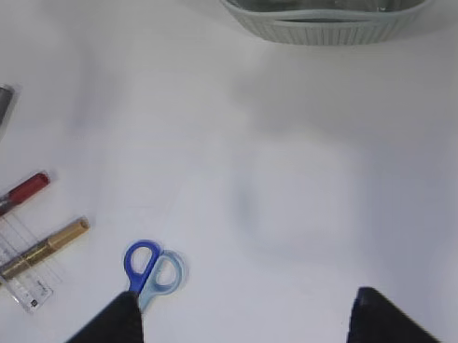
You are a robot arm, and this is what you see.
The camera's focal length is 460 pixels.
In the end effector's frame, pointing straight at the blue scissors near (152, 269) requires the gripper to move down.
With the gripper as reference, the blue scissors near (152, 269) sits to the left.
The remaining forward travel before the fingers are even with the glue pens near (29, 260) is 25 cm.
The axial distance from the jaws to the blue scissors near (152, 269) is 23 cm.
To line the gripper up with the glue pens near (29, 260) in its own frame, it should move 18 cm left and 13 cm down.
